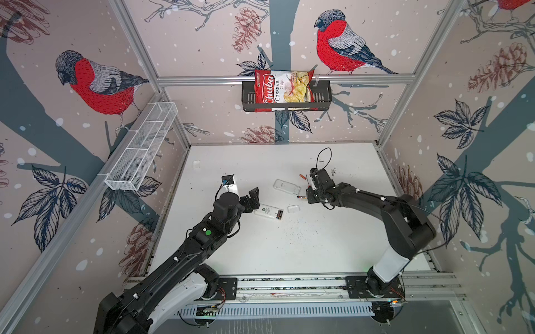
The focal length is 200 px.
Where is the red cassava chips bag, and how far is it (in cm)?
(271, 86), 88.4 cm
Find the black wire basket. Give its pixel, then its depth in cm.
(323, 92), 96.8 cm
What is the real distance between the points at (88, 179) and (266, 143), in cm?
85.9
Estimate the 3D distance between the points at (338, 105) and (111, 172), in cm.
103.9
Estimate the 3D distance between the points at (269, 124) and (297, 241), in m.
0.659
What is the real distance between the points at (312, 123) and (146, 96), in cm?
85.6
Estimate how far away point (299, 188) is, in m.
1.025
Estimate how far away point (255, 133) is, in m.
1.233
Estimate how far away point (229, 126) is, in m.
1.191
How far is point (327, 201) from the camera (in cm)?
69.1
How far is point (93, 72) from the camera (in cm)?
64.6
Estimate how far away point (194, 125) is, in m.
1.181
